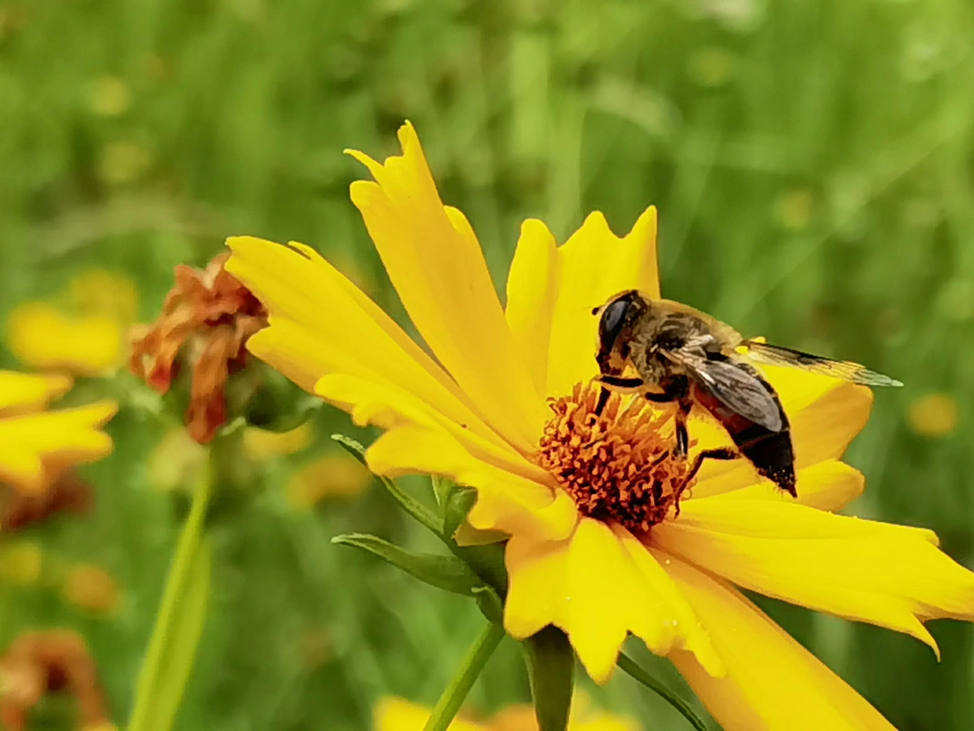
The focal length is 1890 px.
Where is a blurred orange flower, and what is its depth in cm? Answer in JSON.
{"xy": [206, 338], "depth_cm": 10.8}
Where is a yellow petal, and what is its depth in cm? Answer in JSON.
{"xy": [448, 289], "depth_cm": 10.5}
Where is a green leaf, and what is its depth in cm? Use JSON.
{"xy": [419, 562], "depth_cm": 9.1}
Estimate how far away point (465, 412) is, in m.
0.10
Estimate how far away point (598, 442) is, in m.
0.11
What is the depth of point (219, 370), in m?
0.10
